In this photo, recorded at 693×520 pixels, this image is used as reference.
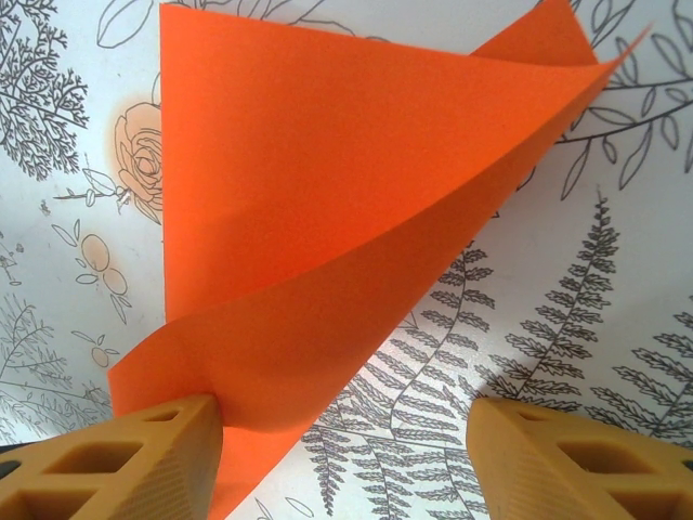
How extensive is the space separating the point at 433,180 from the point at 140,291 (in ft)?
0.309

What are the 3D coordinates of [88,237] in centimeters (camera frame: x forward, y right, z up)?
(12.5, -7.6, 0.6)

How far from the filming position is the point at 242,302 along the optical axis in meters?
0.087

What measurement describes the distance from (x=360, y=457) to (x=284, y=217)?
0.067 m

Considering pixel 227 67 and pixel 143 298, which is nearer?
pixel 227 67

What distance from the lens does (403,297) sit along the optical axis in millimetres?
82

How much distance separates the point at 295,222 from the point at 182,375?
0.146 ft

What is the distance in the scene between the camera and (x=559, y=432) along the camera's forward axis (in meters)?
0.073

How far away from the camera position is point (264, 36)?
0.250 ft

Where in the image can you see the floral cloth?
(606, 271)

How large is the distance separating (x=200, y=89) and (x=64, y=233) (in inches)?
3.04

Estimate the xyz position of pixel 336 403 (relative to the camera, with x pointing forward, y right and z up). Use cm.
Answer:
(10.7, -0.3, -3.6)

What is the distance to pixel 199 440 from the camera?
82 mm

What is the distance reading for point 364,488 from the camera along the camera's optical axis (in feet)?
0.374

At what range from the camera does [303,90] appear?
0.249 ft

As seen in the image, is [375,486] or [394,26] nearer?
[394,26]

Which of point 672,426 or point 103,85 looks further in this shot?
point 103,85

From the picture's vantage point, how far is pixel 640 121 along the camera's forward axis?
0.201ft
